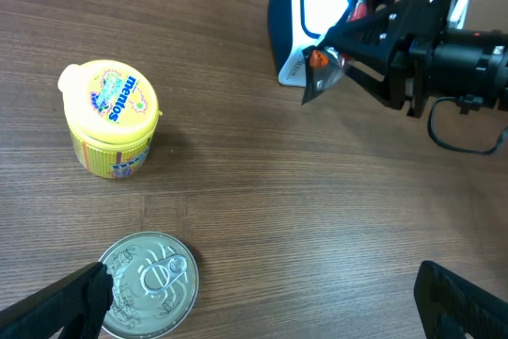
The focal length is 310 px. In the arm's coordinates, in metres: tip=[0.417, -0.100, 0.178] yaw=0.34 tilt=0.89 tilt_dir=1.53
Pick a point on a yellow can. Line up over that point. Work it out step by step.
Yellow can: pixel (109, 97)
Spot straight below the gripper: (174, 279)
Offset right in the image ≈ -0.060 m
Offset up in the image ≈ 0.102 m
Image right, in the arm's axes = (cos(yaw), sin(yaw)) = (cos(0.34), sin(0.34)) = (0.943, 0.333)
Image up, in the arm's axes = (-sin(yaw), cos(yaw)) = (-0.333, 0.943)
Move = offset right · image right + offset up · image up = -0.060 · (0.943, 0.333) + 0.102 · (-0.333, 0.943) = (-0.091, 0.076) m
Target = tip + move = (0.417, -0.100) + (-0.091, 0.076) = (0.326, -0.024) m
Length of the move = √((-0.091)² + 0.076²) = 0.119 m
Lined up to begin with (within 0.02 m)? 0.119 ≥ 0.02, so no
